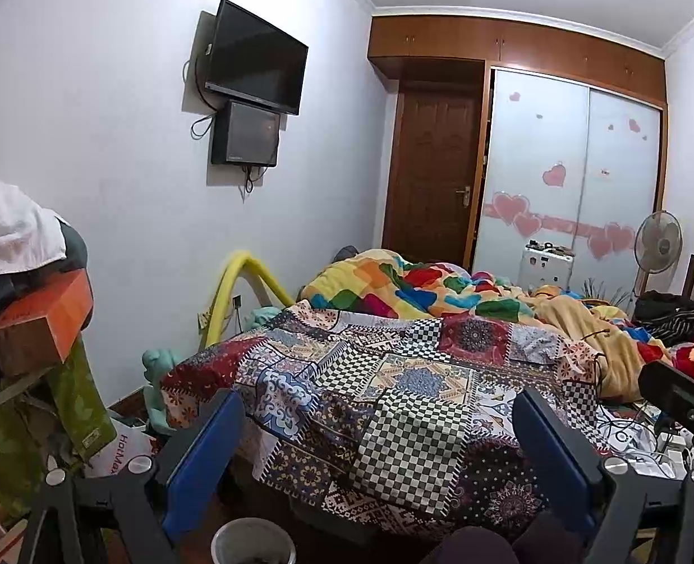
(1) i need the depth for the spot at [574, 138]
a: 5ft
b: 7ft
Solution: b
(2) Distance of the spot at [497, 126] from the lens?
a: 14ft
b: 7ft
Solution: b
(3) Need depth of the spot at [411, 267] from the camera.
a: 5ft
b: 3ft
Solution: a
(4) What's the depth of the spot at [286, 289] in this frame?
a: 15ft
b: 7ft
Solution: b
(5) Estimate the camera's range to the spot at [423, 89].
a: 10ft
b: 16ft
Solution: a
